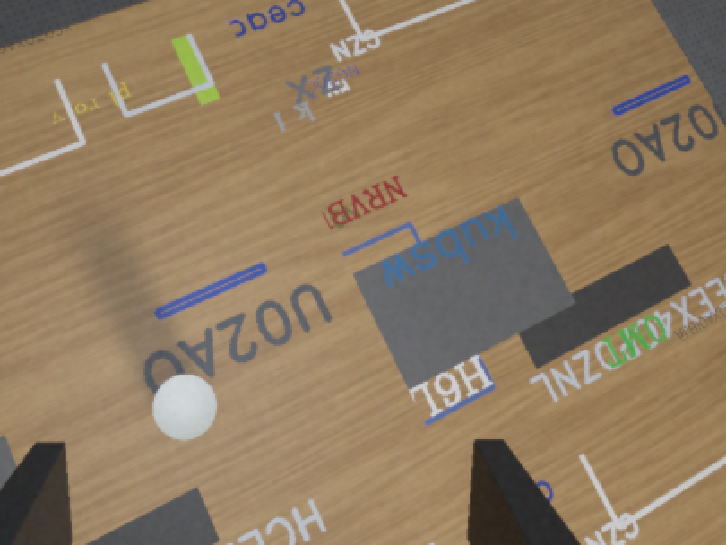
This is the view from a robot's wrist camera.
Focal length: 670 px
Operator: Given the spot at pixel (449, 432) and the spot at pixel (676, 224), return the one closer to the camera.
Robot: The spot at pixel (449, 432).
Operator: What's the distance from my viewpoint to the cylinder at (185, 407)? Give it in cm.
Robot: Approximately 34.4cm.
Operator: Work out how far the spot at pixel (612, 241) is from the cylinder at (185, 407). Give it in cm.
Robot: Approximately 32.8cm.
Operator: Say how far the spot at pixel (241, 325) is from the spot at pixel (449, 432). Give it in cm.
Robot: Approximately 15.0cm.
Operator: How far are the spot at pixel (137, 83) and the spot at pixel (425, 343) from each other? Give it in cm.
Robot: Approximately 26.2cm.
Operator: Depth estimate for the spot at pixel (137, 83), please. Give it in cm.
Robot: Approximately 43.7cm.
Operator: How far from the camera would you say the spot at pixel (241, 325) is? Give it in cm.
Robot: Approximately 42.9cm.
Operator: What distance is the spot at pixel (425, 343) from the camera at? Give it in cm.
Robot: Approximately 45.9cm.
